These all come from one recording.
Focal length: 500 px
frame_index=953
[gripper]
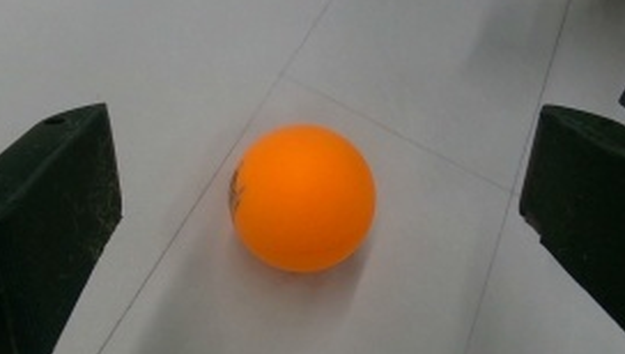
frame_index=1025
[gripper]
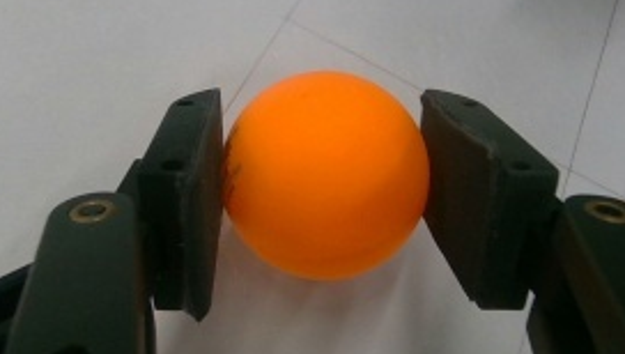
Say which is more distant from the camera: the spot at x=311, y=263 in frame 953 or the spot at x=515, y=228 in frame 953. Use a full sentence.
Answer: Measured from the camera, the farther of the spot at x=311, y=263 in frame 953 and the spot at x=515, y=228 in frame 953 is the spot at x=515, y=228 in frame 953.
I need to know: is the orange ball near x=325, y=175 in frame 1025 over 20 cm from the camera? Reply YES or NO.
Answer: NO
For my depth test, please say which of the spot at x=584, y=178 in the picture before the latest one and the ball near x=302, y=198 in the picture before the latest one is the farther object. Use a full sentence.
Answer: Measured from the camera, the farther of the spot at x=584, y=178 in the picture before the latest one and the ball near x=302, y=198 in the picture before the latest one is the ball near x=302, y=198 in the picture before the latest one.
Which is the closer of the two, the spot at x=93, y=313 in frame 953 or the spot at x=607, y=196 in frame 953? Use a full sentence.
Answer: The nearer to the camera, of the spot at x=93, y=313 in frame 953 and the spot at x=607, y=196 in frame 953, is the spot at x=607, y=196 in frame 953.
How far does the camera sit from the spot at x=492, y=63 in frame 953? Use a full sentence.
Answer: The spot at x=492, y=63 in frame 953 appears at a camera distance of 20.7 cm.
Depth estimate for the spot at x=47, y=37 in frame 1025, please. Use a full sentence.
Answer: The spot at x=47, y=37 in frame 1025 sits 12.7 cm from the camera.
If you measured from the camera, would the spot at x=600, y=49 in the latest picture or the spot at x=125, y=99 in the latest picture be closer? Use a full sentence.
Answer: Measured from the camera, the closer of the spot at x=600, y=49 in the latest picture and the spot at x=125, y=99 in the latest picture is the spot at x=125, y=99 in the latest picture.
